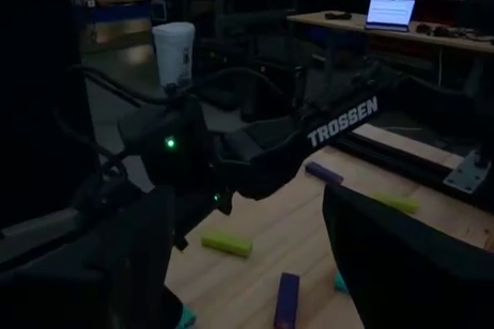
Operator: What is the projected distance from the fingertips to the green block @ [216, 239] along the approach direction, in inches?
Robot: 13.8 in
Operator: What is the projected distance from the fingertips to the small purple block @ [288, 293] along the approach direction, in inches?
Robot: 10.0 in
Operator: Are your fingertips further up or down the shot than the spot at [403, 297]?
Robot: up
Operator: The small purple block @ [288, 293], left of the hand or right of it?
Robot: right
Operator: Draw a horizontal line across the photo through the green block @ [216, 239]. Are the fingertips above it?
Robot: yes
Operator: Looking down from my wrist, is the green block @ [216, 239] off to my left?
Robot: yes
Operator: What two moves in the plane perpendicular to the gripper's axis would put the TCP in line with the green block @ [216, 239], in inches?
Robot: left: 0.7 in, down: 10.7 in
